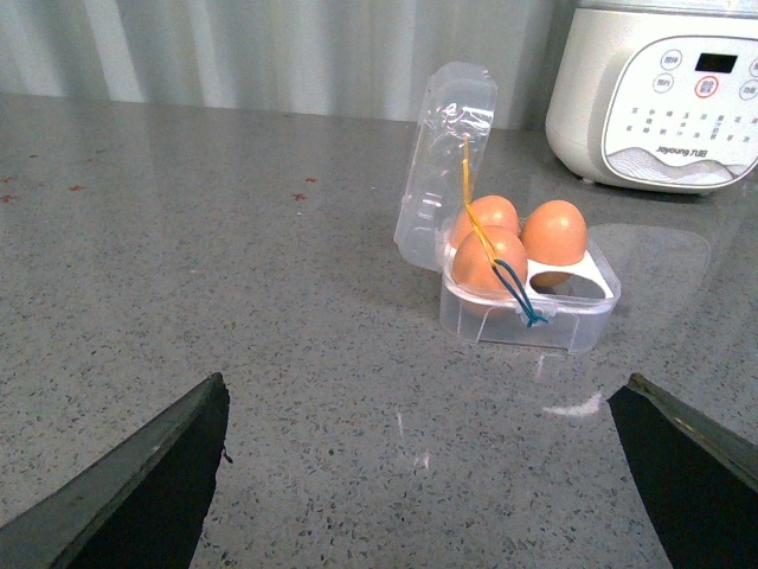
Tell me if the box near (526, 314) is further right than the fingers.
Answer:
yes
depth of the box near (526, 314)
In cm, please.
Answer:
approx. 23.9 centimeters
